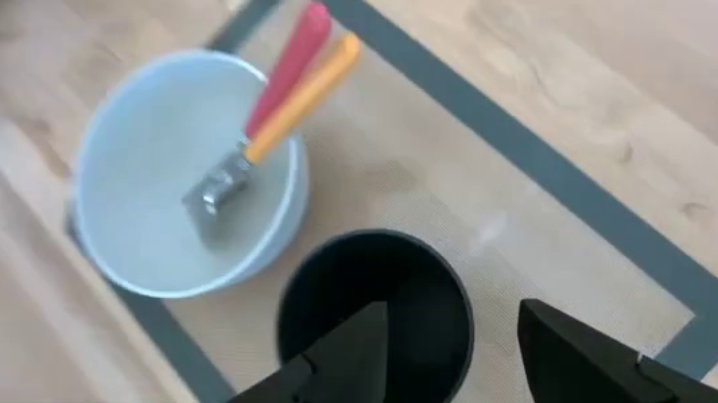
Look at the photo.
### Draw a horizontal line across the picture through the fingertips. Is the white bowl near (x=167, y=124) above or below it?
Above.

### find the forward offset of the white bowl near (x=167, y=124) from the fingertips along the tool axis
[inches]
8.0 inches.

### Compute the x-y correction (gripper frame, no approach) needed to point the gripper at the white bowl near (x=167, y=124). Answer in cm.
Left: 17.2 centimeters; up: 2.8 centimeters.

